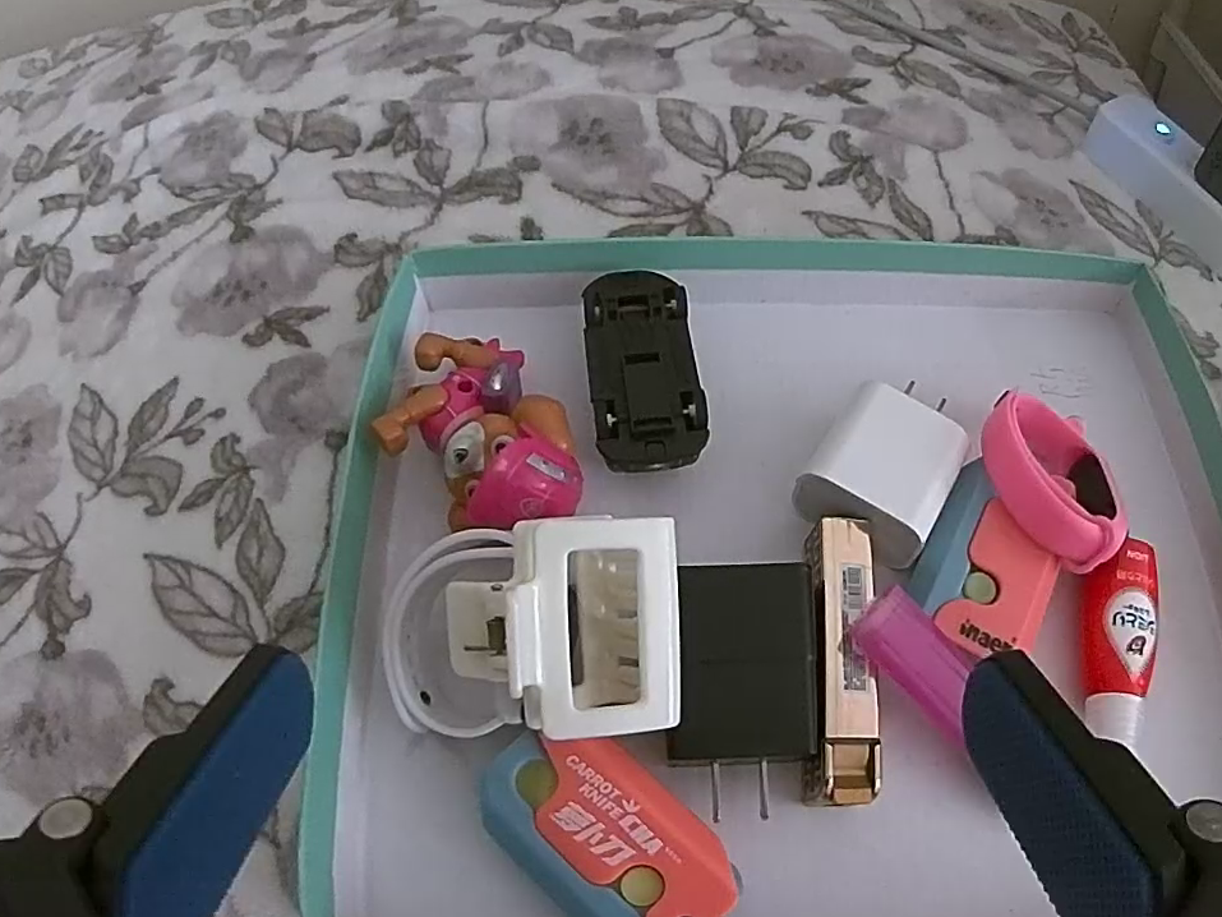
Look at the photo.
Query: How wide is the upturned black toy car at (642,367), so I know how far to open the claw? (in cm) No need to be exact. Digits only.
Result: 3
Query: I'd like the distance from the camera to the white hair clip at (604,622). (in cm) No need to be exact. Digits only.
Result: 19
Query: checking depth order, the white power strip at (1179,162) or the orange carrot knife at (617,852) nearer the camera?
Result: orange carrot knife
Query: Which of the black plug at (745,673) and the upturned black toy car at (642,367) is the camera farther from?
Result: upturned black toy car
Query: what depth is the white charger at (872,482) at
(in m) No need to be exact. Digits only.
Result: 0.22
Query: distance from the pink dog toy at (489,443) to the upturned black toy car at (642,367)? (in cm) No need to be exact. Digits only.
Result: 5
